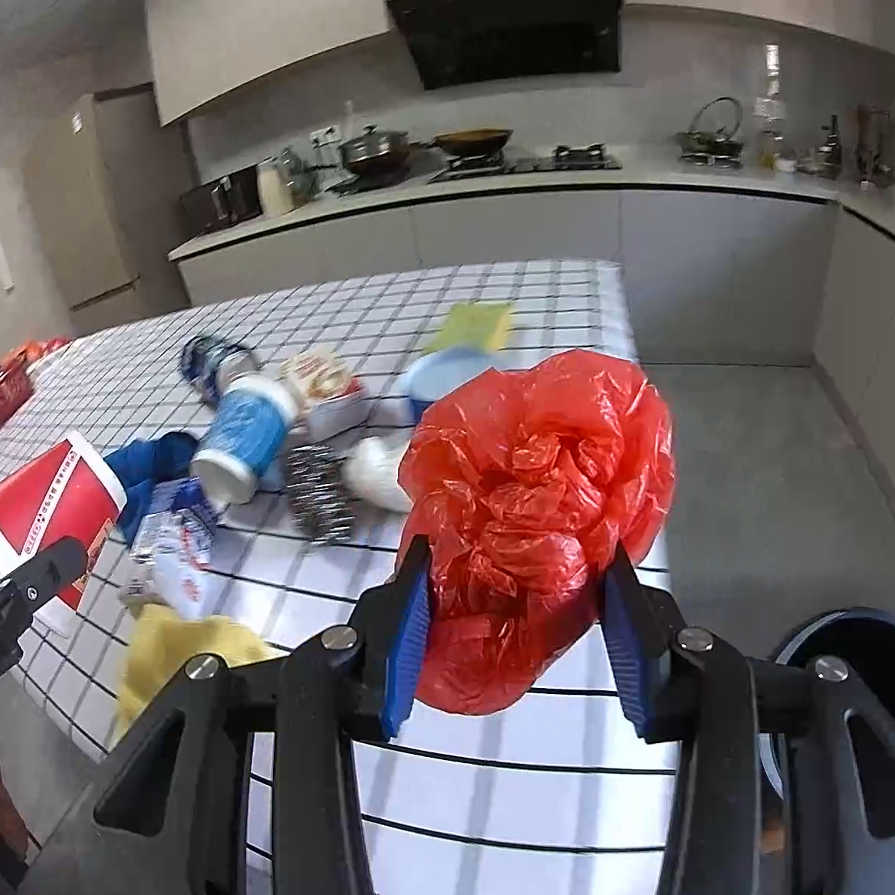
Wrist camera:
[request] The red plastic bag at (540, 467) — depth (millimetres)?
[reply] 101 mm
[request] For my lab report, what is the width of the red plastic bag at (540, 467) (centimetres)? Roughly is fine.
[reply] 6 cm
